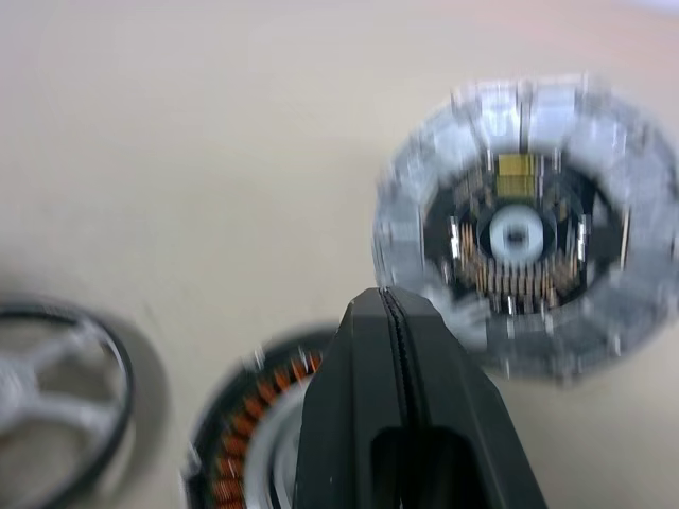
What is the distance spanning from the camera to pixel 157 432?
0.15 m

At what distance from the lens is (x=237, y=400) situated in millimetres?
133

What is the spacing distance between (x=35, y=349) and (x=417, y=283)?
0.483ft

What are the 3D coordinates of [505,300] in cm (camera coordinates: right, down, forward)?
(5.7, 1.5, 13.6)

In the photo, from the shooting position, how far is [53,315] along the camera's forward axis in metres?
0.15

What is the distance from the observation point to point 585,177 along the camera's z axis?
123mm

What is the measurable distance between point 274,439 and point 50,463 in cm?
7.8

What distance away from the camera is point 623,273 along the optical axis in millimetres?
122

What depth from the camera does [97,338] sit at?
0.493ft

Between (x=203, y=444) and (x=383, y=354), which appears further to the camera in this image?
(x=203, y=444)

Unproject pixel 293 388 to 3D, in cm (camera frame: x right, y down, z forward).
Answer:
(-1.3, 4.5, 13.8)

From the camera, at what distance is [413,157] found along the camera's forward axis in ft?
0.45

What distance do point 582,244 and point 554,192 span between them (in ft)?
0.06

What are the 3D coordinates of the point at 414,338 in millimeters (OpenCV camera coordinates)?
(14, 14, 70)

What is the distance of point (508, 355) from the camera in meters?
0.14

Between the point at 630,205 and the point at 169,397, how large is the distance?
0.17 meters

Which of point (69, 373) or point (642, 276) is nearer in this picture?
point (642, 276)

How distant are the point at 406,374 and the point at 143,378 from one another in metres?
0.13

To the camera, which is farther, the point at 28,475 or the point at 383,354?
the point at 28,475

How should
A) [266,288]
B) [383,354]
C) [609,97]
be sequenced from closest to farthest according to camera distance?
[383,354], [609,97], [266,288]

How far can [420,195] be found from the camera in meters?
0.14

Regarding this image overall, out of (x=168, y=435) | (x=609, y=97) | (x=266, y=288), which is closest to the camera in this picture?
(x=609, y=97)

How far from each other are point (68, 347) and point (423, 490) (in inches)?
5.21
